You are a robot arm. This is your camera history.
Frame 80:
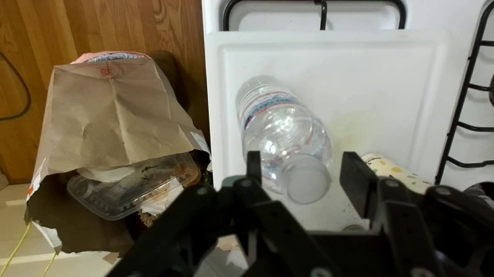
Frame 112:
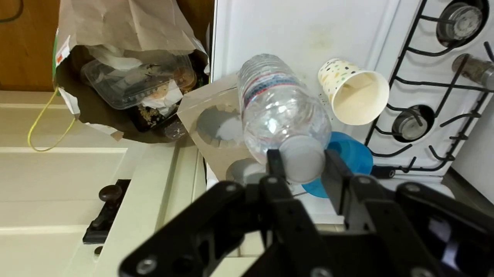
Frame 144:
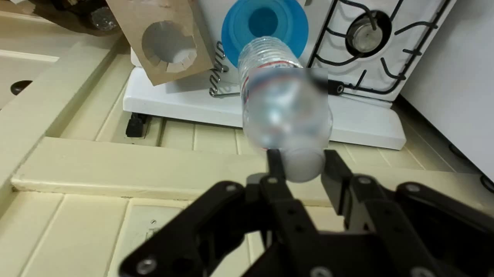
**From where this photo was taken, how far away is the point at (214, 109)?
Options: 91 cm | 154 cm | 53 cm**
53 cm

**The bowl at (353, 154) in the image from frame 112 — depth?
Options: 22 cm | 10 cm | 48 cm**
48 cm

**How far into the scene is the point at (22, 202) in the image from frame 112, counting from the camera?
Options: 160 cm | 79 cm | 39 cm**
79 cm

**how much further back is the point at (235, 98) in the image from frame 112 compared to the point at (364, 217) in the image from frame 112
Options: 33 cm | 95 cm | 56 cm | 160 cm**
33 cm

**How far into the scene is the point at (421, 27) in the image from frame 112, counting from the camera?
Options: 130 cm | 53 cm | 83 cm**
53 cm

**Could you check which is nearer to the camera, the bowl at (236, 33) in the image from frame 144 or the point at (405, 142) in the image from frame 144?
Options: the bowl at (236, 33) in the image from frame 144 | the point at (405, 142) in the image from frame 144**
the bowl at (236, 33) in the image from frame 144

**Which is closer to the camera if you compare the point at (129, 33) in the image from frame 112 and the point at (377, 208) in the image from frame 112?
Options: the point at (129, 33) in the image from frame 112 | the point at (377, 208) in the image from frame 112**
the point at (377, 208) in the image from frame 112

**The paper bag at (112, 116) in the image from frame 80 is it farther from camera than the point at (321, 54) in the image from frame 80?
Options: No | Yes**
Yes

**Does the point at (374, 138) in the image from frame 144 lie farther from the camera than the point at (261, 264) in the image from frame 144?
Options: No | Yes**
Yes

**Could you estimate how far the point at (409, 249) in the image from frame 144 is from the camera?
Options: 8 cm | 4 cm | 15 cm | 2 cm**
8 cm

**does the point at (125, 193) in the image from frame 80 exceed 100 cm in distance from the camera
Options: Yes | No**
No

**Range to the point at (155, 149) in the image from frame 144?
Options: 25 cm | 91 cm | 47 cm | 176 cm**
47 cm

